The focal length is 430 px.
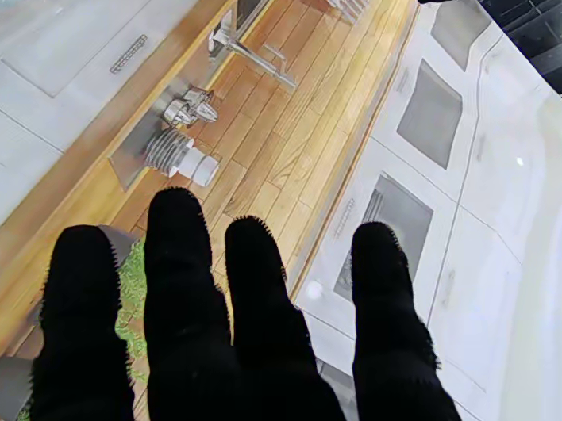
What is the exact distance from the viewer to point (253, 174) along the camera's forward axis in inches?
24.78

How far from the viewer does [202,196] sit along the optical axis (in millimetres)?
583

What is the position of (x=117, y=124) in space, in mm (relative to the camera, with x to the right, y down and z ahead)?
(-212, -113, 563)

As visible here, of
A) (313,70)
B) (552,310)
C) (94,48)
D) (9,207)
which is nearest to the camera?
(9,207)

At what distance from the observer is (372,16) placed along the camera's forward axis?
85.2cm

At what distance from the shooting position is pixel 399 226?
72.8 centimetres

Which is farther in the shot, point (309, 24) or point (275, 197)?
point (309, 24)

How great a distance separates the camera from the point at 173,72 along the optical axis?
2.018 feet

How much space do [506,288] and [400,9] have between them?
0.608m

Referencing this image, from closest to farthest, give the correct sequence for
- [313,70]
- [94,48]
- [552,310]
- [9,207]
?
1. [9,207]
2. [94,48]
3. [313,70]
4. [552,310]

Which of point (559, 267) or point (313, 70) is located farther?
point (559, 267)

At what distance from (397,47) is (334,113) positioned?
254 mm

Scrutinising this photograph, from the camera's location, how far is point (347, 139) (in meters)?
0.729

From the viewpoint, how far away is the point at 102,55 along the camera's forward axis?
22.50 inches

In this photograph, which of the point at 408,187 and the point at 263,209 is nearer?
the point at 263,209

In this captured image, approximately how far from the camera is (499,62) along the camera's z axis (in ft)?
3.456

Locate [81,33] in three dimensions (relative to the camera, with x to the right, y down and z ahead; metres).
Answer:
(-0.260, -0.232, 0.561)

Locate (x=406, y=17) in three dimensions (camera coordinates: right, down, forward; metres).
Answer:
(0.268, -0.411, 0.906)

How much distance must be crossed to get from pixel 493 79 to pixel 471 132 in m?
0.211

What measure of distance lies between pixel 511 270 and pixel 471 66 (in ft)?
1.543

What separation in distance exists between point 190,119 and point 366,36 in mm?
420

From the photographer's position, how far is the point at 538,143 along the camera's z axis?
1.032 meters

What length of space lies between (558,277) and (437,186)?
14.45 inches
